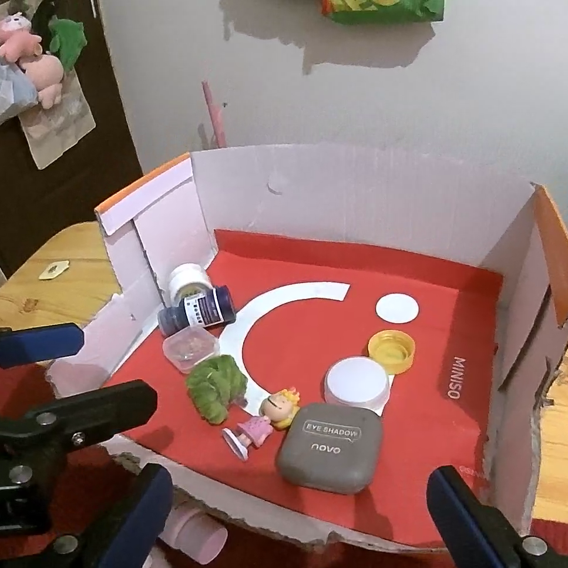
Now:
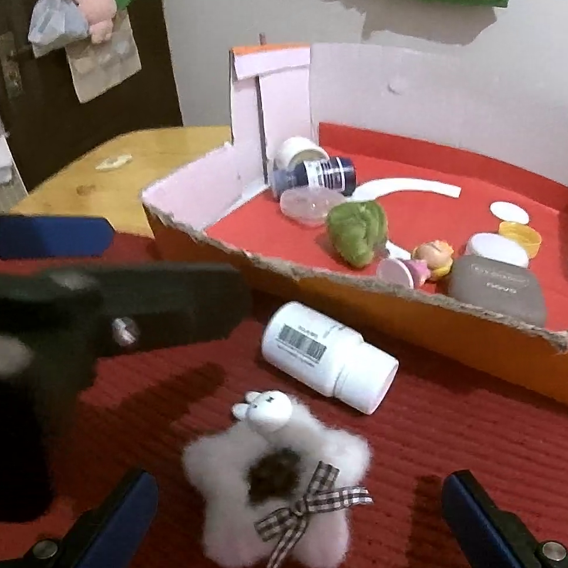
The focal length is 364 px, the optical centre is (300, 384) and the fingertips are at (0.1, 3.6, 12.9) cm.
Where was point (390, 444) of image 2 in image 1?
out of view
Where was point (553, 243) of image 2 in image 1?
[440, 340]
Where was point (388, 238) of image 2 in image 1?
[250, 382]
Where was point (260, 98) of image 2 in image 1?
[139, 238]
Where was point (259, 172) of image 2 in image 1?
[156, 303]
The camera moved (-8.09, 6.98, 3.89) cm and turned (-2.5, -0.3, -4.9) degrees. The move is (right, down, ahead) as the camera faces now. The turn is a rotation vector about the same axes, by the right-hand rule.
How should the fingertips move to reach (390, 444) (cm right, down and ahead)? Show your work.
In image 1: out of view, so can't triangulate
Depth by eye: about 13.0 cm
Right of the camera = (x - centre x) * depth / focal length = (390 - 300) * 13.0 / 364 = 3.2 cm
Down from the camera = (y - centre y) * depth / focal length = (444 - 384) * 13.0 / 364 = 2.1 cm
Offset = (right, down, depth) - fingertips = (3.2, 2.1, 13.0) - (0.1, 3.6, 12.9) = (3.1, -1.5, 0.1) cm
Between the fingers? maybe
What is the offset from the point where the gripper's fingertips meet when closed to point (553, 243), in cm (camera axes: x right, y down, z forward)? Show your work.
In image 1: (440, 340)
Lens distortion: too large to triangulate
Depth by eye: about 20.1 cm
Right of the camera: about 18.4 cm
Down from the camera: about -10.3 cm
Offset = (right, down, depth) - fingertips = (18.4, -10.3, 20.1) - (0.1, 3.6, 12.9) = (18.3, -13.9, 7.2) cm
Between the fingers? no
